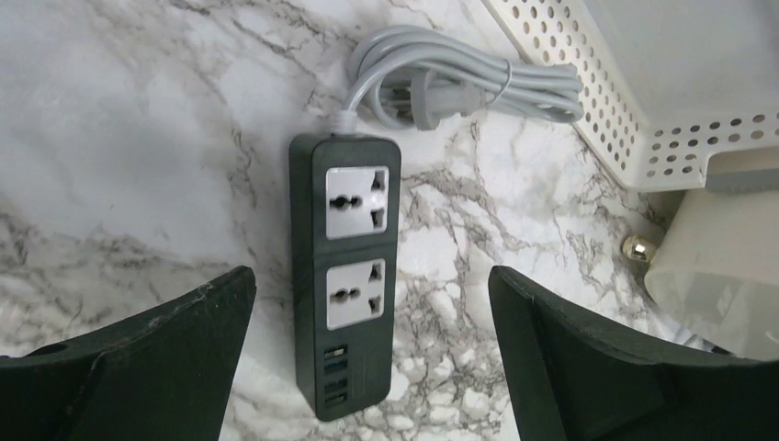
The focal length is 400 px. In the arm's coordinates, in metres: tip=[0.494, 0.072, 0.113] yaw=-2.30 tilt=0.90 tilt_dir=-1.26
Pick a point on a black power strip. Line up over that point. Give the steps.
Black power strip: pixel (344, 167)
Going straight down, the gripper lands at: (318, 252)
Gap right in the image ≈ 0.012 m
Gap up in the image ≈ 0.040 m
Image right, in the arm's axes = (cos(yaw), sin(yaw)) = (cos(-2.30), sin(-2.30)) = (-0.666, -0.746)
Image up, in the arm's axes = (-sin(yaw), cos(yaw)) = (0.746, -0.666)
Move = gap right · image right + gap up · image up = 0.012 · (-0.666, -0.746) + 0.040 · (0.746, -0.666) = (0.022, -0.036) m
Goal = tip + move = (0.494, 0.072) + (0.022, -0.036) = (0.516, 0.036) m
Length of the move = √(0.022² + (-0.036)²) = 0.042 m
Lined up already (within 0.02 m)? 0.042 ≥ 0.02, so no
